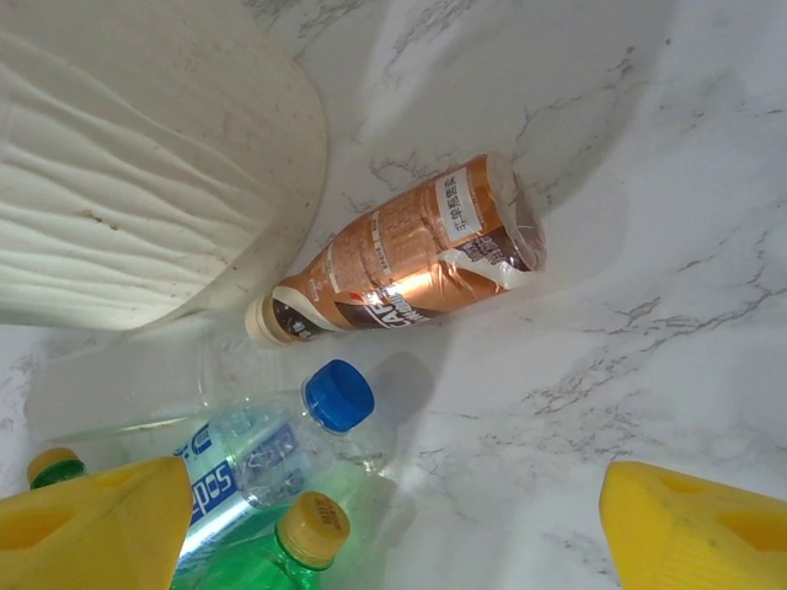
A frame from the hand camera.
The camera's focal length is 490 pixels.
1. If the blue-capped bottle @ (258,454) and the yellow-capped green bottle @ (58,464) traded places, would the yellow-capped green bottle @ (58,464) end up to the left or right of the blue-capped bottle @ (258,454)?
right
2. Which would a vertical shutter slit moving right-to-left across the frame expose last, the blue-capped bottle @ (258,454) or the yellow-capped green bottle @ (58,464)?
the yellow-capped green bottle
